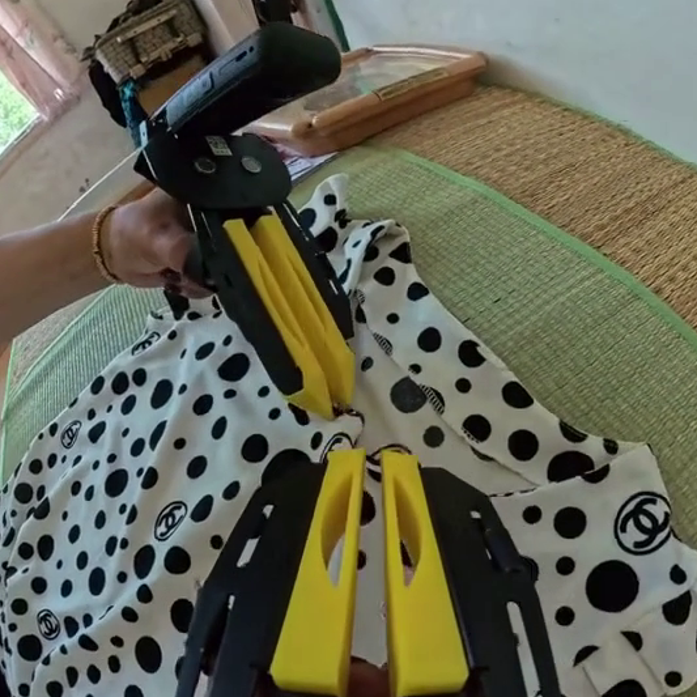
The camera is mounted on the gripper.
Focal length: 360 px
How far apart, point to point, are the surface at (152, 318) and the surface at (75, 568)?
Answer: approximately 10.9 inches
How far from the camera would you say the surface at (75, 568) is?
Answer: approximately 9.9 inches
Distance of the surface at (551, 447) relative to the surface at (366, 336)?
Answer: approximately 6.1 inches
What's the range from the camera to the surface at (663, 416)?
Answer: approximately 7.0 inches
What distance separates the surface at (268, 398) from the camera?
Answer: approximately 11.1 inches
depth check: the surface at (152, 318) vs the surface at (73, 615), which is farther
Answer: the surface at (152, 318)
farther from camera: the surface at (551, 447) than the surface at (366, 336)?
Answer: nope
